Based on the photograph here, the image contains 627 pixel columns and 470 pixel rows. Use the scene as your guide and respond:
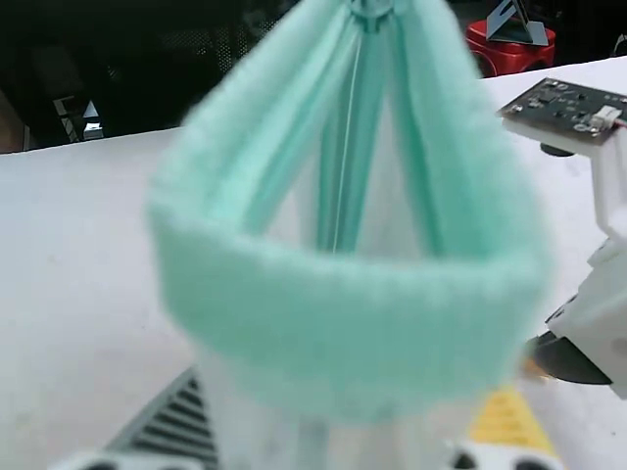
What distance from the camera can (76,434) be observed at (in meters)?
0.23

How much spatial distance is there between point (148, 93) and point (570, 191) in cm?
50.3

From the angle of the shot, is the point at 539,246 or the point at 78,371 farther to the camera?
the point at 539,246

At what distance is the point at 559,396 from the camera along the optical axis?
24.6 centimetres

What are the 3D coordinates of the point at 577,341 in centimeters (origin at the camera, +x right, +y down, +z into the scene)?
(10.1, 4.0, 17.0)

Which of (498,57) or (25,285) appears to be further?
(498,57)

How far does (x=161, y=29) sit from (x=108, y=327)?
0.39 m

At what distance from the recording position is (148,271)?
1.025ft

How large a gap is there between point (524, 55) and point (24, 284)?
1.74 meters

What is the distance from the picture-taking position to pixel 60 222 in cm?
35.0

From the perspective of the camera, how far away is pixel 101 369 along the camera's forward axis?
10.15 inches

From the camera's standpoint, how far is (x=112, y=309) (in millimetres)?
289

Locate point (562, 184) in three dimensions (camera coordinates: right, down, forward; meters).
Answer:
(0.215, -0.045, 0.384)

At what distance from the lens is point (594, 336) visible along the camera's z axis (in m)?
0.16

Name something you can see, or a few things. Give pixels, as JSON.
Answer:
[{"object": "pouch", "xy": [344, 324]}]

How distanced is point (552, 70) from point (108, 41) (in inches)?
21.31

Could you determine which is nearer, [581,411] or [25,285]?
[581,411]

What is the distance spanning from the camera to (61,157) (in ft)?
1.37
